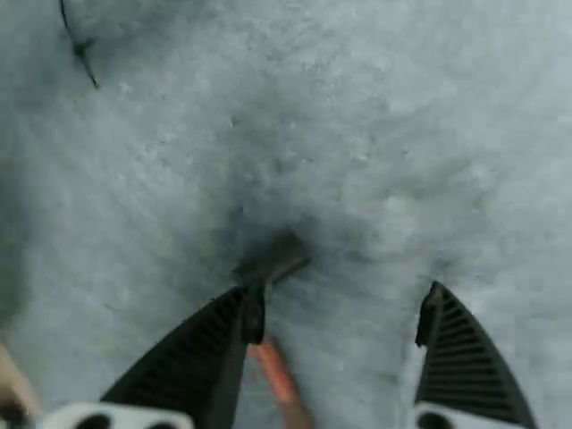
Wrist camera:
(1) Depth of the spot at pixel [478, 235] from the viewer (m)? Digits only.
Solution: 0.199
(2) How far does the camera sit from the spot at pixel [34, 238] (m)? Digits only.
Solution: 0.202
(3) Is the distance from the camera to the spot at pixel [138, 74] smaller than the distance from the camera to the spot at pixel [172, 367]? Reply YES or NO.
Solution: NO
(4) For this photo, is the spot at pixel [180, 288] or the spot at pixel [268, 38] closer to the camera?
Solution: spot at pixel [180, 288]
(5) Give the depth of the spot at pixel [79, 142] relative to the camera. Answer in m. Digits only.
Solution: 0.225
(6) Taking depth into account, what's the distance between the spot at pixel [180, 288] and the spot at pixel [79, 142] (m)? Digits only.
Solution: 0.106
